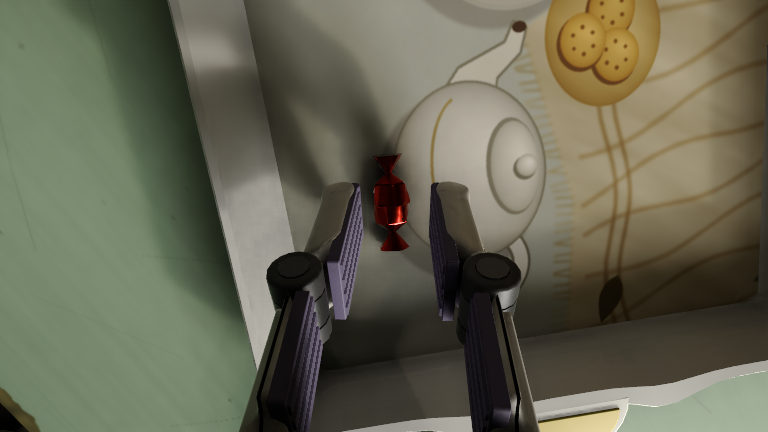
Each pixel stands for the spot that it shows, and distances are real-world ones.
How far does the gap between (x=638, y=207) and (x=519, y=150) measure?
2.31 inches

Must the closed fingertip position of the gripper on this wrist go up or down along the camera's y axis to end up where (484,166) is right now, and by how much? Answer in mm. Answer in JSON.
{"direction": "up", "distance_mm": 26}

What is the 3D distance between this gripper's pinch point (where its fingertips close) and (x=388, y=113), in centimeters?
5.0

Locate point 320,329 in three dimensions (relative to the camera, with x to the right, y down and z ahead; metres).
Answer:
(-0.018, 0.032, 0.110)

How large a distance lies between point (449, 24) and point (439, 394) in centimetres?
14.6

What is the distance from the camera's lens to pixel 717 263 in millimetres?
174

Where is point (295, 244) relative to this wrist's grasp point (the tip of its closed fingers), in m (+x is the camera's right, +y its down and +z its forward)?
(-0.041, 0.006, 0.027)

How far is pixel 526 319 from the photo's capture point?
17.5 cm

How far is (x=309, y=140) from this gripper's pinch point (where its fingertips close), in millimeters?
53

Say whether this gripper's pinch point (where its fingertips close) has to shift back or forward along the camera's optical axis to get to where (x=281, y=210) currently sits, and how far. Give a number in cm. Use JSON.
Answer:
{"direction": "forward", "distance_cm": 2.3}

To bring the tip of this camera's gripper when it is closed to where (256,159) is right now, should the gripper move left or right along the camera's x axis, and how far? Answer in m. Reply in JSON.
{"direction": "left", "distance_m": 0.052}

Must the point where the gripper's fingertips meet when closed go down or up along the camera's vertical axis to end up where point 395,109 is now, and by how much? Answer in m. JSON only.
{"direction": "up", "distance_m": 0.048}

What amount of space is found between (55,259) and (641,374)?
0.801ft

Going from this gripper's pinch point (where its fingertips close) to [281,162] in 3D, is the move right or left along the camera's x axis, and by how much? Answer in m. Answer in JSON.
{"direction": "left", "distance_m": 0.045}

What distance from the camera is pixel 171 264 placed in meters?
0.165

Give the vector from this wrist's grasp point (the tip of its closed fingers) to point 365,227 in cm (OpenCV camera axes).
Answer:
(-1.2, -0.1, 2.7)

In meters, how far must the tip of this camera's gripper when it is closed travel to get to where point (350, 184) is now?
0.024

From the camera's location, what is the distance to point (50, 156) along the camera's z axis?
6.09 inches

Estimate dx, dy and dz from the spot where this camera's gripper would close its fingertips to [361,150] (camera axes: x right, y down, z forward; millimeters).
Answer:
(-13, -32, 21)

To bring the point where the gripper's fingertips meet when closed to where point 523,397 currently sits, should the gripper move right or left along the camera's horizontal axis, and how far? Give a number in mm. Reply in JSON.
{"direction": "right", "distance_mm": 25}
